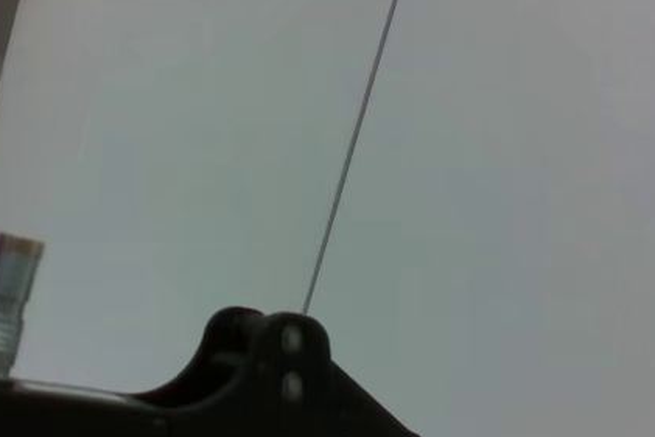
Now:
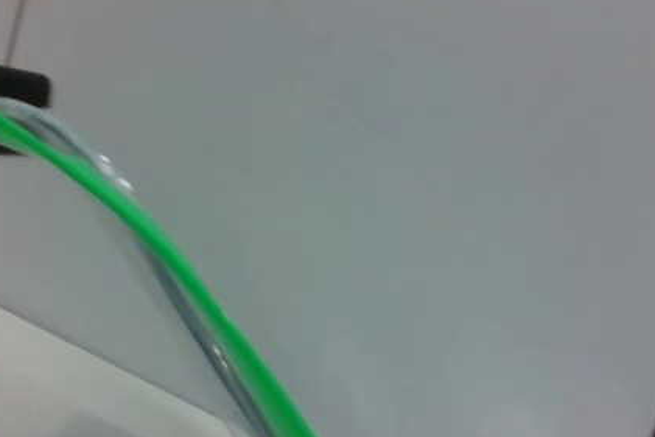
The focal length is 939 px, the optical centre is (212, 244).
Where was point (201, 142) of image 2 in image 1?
[511, 415]
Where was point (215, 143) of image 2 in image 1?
[528, 419]
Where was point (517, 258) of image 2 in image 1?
out of view
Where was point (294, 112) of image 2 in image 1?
[624, 392]
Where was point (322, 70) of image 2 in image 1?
out of view
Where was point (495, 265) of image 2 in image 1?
out of view
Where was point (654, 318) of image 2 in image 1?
out of view
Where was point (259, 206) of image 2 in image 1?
out of view
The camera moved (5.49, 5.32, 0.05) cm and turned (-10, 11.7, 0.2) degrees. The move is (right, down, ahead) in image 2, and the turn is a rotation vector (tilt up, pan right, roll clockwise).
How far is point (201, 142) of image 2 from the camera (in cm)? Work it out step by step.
Same point in image 1: (511, 415)
Lens distortion: small
With the camera's turn undone = (511, 415) rotated by (10, -11.7, -0.2) degrees = (307, 244)
Parallax in x = 307 - 201 = 106 px
Pixels from centre = 307 - 212 = 95 px
Depth = (focal length × move right - pixels from centre × move ahead) / parallax = (939 × 5.49 - 95 × 0.05) / 106 = (5155.11 - 4.75) / 106 = 5150.36 / 106 = 48.6 cm
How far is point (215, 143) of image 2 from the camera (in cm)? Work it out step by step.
Same point in image 1: (528, 419)
Lens distortion: small
With the camera's turn undone = (528, 419) rotated by (10, -11.7, -0.2) degrees = (322, 248)
Parallax in x = 322 - 215 = 107 px
Pixels from centre = 322 - 212 = 110 px
Depth = (focal length × move right - pixels from centre × move ahead) / parallax = (939 × 5.49 - 110 × 0.05) / 107 = (5155.11 - 5.5) / 107 = 5149.61 / 107 = 48.1 cm
